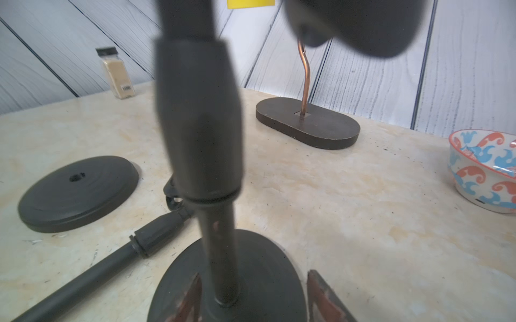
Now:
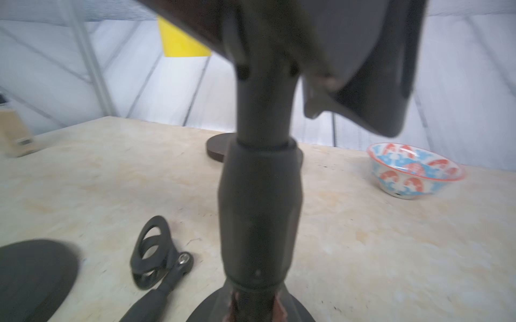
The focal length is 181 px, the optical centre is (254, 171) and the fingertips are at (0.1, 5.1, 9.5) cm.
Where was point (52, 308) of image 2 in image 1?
[116, 204]
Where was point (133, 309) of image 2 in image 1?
[157, 219]
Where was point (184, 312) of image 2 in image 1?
[195, 236]
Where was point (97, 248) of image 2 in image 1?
[151, 173]
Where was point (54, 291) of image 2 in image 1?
[119, 192]
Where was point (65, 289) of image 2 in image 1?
[127, 194]
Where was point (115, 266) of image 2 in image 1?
[159, 189]
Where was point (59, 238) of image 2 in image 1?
[132, 160]
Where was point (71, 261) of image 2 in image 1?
[134, 176]
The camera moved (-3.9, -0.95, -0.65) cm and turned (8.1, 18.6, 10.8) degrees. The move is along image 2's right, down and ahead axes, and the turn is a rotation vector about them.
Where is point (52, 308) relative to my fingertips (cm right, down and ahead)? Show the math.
Same point in image 1: (116, 204)
Lens distortion: small
With the camera's turn undone = (116, 204) rotated by (-8.1, -18.6, -10.8) degrees = (-10, 298)
Disparity in x = -10 - 52 = -62 px
Pixels from centre = -10 - 254 = -264 px
Depth = (focal length × move right - pixels from centre × move ahead) / disparity = (181 × (-3.9) - (-264) × (-0.65)) / (-62) = (-705.9 - 171.6) / (-62) = -877.5 / (-62) = 14.2 cm
Right of the camera ≈ -16.0 cm
Down from the camera ≈ 10.1 cm
Offset = (right, down, depth) - fingertips = (-16.0, 10.1, 14.2) - (0.1, 5.1, 9.5) = (-16.1, 5.0, 4.7) cm
Is that point where the fingertips would close? no
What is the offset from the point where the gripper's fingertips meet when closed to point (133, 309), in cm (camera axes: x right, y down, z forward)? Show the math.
Same point in image 1: (157, 219)
Lens distortion: small
With the camera's turn undone = (157, 219) rotated by (-8.1, -18.6, -10.8) degrees = (70, 297)
Disparity in x = 70 - 133 = -63 px
Pixels from centre = 70 - 254 = -184 px
Depth = (focal length × move right - pixels from centre × move ahead) / disparity = (181 × (-3.9) - (-184) × (-0.65)) / (-63) = (-705.9 - 119.6) / (-63) = -825.5 / (-63) = 13.1 cm
Right of the camera ≈ -8.8 cm
Down from the camera ≈ 9.4 cm
Offset = (right, down, depth) - fingertips = (-8.8, 9.4, 13.1) - (0.1, 5.1, 9.5) = (-8.9, 4.3, 3.6) cm
Is that point where the fingertips would close? no
